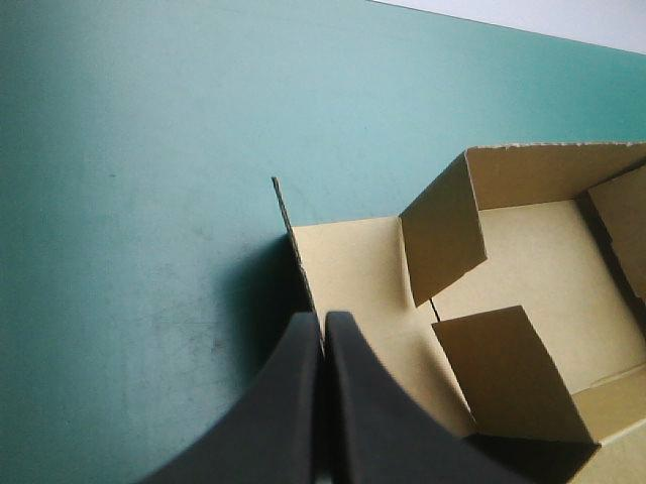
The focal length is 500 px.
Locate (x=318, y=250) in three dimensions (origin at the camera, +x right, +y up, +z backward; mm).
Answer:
(0, -24, -354)

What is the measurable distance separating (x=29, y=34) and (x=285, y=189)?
0.23 meters

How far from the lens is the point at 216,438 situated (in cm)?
6.9

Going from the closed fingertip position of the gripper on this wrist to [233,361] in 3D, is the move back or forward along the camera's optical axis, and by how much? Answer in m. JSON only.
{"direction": "forward", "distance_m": 0.218}

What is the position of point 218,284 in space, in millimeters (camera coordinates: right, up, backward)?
(-72, -49, -359)

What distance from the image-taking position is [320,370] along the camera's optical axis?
10.3 centimetres

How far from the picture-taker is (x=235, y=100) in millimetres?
443

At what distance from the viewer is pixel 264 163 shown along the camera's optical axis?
0.42 m

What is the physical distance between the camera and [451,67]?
584 mm

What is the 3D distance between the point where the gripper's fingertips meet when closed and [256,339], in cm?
24.1

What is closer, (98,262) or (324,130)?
(98,262)

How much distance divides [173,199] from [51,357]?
0.13 metres

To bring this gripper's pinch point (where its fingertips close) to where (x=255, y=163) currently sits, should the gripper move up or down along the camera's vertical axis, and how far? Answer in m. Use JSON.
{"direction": "up", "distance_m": 0.076}

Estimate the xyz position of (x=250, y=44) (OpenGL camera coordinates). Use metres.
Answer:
(-0.065, 0.166, -0.482)

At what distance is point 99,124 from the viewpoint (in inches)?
15.08

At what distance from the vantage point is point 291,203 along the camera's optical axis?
414mm

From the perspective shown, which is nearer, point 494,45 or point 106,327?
point 106,327

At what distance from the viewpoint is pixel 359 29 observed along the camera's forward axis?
21.80 inches

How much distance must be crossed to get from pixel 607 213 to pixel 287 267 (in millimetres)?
320

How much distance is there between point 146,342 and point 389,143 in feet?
0.94

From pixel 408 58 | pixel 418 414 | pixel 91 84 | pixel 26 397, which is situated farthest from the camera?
pixel 408 58

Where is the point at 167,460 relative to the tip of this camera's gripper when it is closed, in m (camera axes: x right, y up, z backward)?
(-0.091, -0.113, -0.178)

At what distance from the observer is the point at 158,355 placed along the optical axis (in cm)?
32.3

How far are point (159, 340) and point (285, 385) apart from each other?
26.8 centimetres

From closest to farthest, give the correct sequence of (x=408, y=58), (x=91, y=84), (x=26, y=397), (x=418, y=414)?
(x=418, y=414) → (x=26, y=397) → (x=91, y=84) → (x=408, y=58)

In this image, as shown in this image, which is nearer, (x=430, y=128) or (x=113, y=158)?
(x=113, y=158)

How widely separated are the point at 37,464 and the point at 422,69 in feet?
1.63
